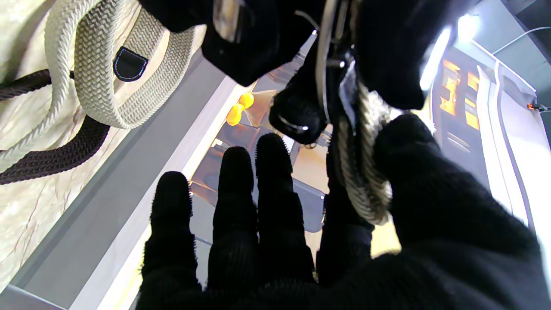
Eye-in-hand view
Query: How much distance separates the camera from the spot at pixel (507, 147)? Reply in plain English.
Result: That's 29.7 inches.
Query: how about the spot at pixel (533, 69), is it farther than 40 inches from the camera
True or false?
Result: true
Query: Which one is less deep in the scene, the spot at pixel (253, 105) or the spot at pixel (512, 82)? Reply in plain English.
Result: Looks like the spot at pixel (253, 105).
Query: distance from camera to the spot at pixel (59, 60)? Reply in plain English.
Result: I'd say 6.3 inches.
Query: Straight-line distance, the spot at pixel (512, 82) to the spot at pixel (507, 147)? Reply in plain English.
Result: Best guess: 16.4 inches.
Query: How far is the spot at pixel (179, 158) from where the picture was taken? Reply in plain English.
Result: 16.7 inches.
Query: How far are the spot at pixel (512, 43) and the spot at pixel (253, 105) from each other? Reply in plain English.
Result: Looks like 133.7 inches.
